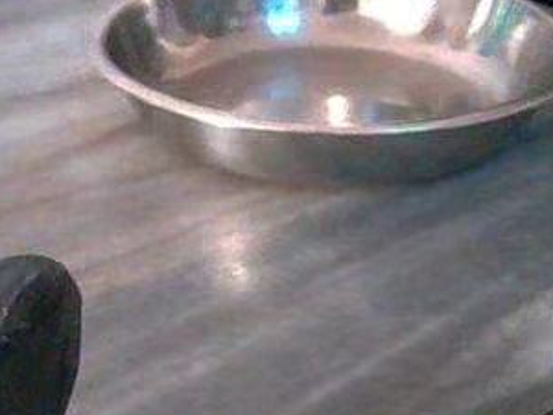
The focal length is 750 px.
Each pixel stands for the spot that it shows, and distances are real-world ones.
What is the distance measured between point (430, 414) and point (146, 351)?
0.183 feet

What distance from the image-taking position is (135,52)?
0.263 m

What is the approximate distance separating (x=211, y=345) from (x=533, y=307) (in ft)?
0.225

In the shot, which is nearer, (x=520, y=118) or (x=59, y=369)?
(x=59, y=369)

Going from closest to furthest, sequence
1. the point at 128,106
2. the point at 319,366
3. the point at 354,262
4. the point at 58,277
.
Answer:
the point at 58,277
the point at 319,366
the point at 354,262
the point at 128,106

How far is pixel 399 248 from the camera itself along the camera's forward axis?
177 mm

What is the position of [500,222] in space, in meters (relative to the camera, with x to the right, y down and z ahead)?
(0.055, 0.004, 0.187)

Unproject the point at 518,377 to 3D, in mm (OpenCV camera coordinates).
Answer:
(46, 33, 143)

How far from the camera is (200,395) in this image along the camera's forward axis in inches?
5.40

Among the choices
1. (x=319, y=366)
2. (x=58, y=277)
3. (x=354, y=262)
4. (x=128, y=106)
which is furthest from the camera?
(x=128, y=106)

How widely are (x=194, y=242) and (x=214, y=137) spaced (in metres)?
0.036

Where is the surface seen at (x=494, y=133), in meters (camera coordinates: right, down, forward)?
(0.058, -0.020, 0.204)

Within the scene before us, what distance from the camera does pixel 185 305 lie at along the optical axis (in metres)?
0.159

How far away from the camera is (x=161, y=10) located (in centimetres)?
27.6

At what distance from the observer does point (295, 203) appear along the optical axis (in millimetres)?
194

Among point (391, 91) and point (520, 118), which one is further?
point (391, 91)

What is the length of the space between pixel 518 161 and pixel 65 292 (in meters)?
0.153

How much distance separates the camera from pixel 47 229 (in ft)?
0.607

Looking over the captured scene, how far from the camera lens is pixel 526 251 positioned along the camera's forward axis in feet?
0.577

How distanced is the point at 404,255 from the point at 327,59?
11.1 centimetres

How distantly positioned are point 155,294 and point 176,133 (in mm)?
66

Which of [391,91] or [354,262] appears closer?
[354,262]

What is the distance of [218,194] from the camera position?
0.198 m
